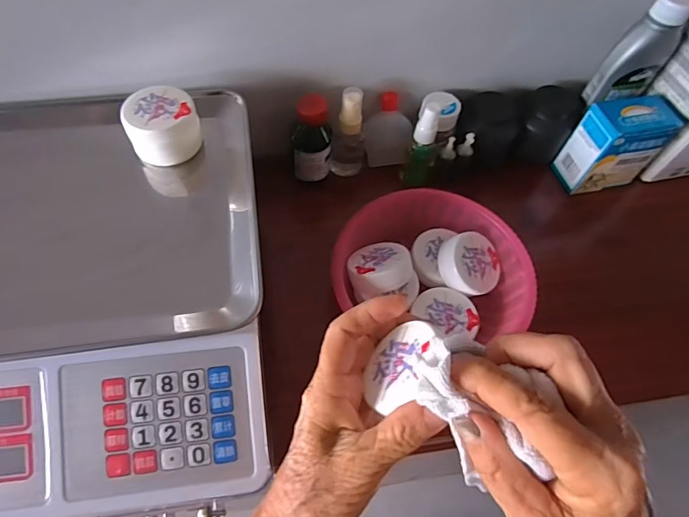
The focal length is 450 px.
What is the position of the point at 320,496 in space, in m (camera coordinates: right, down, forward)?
(-0.013, 0.120, 0.231)

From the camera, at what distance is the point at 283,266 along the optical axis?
2.023 ft

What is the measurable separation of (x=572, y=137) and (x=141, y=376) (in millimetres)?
472

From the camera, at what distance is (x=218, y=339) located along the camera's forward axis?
321 mm

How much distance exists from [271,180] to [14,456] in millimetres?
383

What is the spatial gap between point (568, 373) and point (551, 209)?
15.54 inches

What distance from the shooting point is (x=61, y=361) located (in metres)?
0.313

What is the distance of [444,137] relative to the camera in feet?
1.526

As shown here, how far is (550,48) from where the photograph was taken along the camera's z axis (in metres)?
0.570

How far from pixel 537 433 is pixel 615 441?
0.121 feet

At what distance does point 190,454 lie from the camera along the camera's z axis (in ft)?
1.022

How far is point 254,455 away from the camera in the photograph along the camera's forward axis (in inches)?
12.53

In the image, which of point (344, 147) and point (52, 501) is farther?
point (344, 147)

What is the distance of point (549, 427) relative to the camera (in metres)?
0.199

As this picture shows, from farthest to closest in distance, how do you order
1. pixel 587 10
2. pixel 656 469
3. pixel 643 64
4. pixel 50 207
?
pixel 656 469 → pixel 587 10 → pixel 643 64 → pixel 50 207

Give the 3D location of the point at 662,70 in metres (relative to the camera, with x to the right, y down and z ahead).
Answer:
(0.315, -0.188, 0.471)

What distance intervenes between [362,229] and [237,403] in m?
0.189

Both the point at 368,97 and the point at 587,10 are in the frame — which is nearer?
the point at 368,97

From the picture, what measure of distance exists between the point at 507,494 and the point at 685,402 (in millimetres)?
1559

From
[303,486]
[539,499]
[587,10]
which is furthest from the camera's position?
[587,10]

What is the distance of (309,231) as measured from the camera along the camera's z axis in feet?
1.985

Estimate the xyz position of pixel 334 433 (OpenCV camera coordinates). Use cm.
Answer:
(-0.6, 9.3, 24.4)

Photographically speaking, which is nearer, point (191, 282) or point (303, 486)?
point (303, 486)
